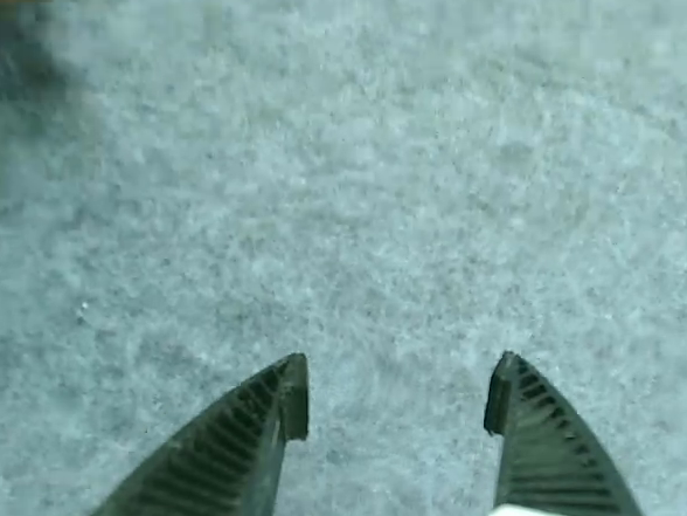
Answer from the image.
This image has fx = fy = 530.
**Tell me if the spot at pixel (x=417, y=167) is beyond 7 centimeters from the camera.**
yes

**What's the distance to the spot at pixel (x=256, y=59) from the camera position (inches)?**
5.9 inches.

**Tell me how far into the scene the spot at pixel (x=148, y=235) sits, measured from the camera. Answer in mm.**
Looks like 141 millimeters.

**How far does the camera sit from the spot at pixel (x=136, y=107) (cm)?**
The spot at pixel (x=136, y=107) sits about 14.2 centimeters away.

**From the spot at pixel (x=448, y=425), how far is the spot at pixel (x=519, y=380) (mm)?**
I'd say 49 millimeters.

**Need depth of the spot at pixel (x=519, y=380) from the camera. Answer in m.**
0.109 meters from the camera.

